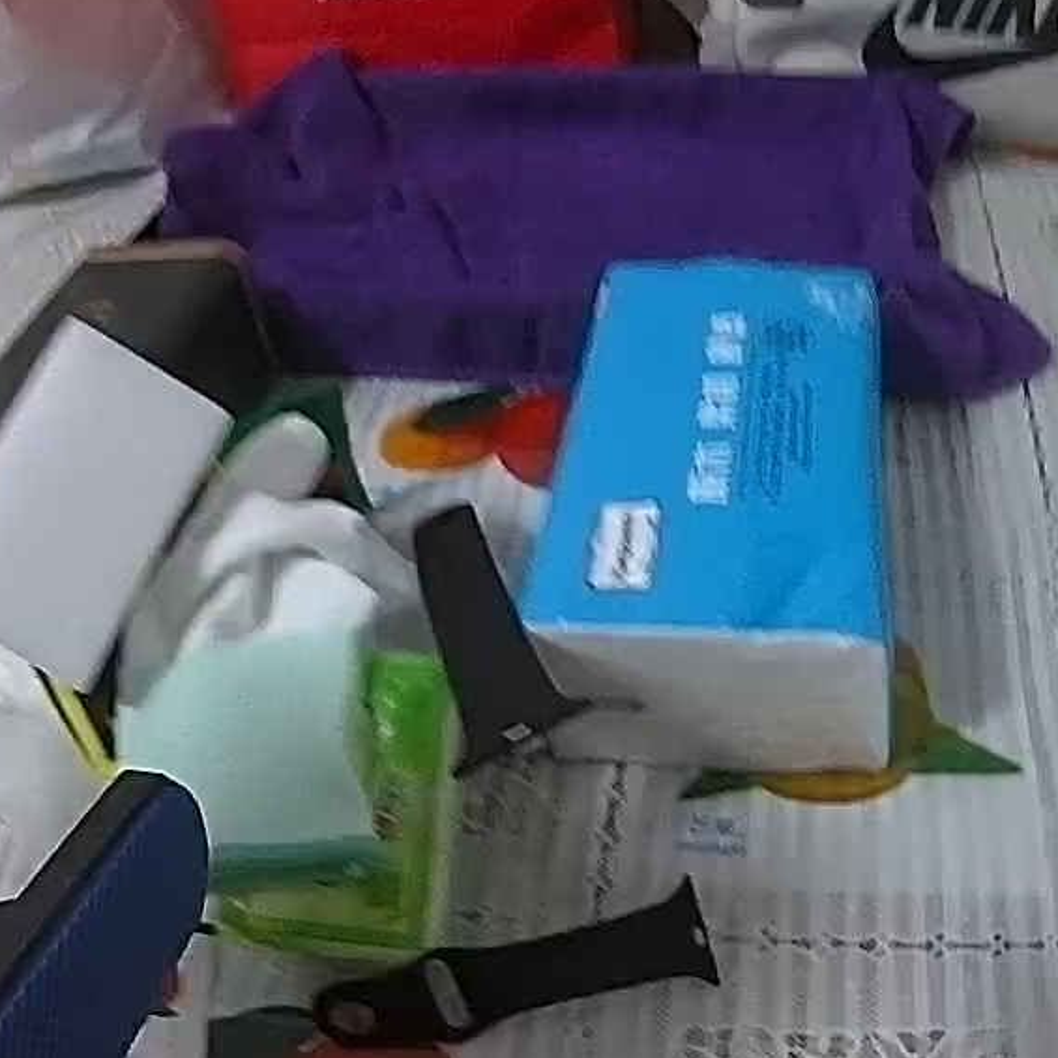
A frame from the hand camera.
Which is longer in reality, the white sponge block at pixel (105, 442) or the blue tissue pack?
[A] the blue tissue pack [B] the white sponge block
[A] the blue tissue pack
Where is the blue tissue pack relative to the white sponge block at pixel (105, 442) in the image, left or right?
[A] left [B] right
[B] right
